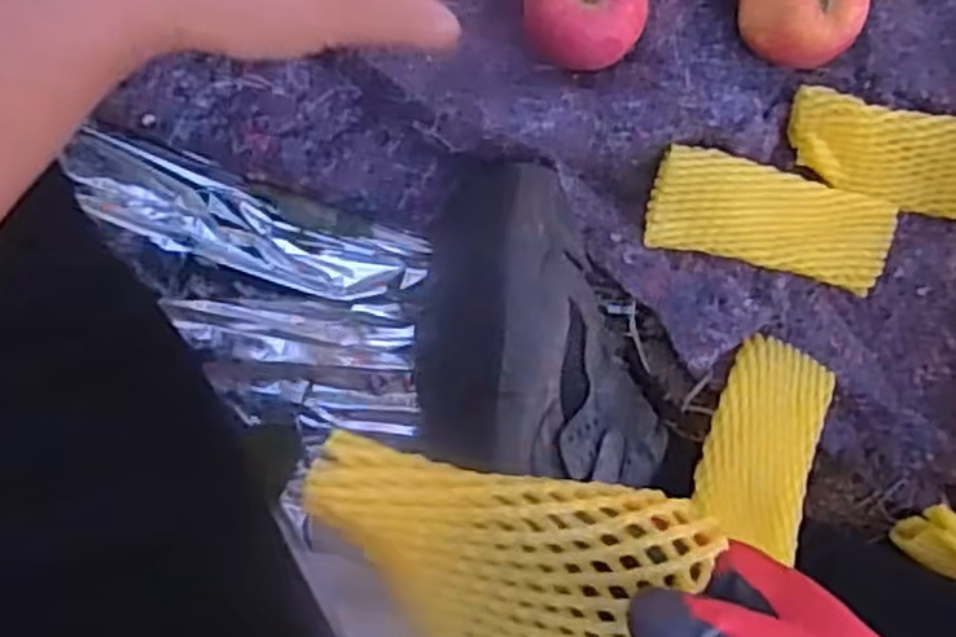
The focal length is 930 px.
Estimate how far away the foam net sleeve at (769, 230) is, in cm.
56.7
